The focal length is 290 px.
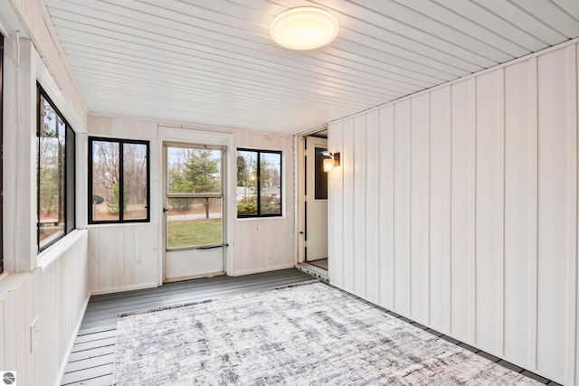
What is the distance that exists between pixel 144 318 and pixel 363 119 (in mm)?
3588

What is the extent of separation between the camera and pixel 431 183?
3.09 m

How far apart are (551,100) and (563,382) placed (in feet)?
6.80

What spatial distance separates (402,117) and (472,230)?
144cm

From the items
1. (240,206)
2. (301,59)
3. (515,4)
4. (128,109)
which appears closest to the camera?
(515,4)

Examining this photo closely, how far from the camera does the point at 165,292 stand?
417cm

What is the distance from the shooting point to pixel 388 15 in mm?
1796

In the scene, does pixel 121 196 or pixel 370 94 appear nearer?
pixel 370 94

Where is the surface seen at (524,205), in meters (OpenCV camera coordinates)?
(1.88, 0.10, 2.35)

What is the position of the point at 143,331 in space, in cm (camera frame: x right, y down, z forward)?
(-148, 141, 299)

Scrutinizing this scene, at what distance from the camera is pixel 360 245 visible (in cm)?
401

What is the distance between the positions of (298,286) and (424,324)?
6.06 ft

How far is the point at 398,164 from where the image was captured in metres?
3.43

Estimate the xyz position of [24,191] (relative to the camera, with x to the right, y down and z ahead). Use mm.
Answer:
(-1399, -10, 1554)

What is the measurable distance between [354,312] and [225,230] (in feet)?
8.65

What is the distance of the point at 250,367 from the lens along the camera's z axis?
237 centimetres

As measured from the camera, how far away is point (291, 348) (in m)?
2.65

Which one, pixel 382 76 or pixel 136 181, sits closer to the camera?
pixel 382 76

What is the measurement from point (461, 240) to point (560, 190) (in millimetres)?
875

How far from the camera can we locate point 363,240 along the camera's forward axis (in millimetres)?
3957

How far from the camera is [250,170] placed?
5.22 meters

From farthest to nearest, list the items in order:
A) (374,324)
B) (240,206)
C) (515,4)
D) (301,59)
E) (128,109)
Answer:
(240,206) → (128,109) → (374,324) → (301,59) → (515,4)

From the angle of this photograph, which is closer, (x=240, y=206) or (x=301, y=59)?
(x=301, y=59)
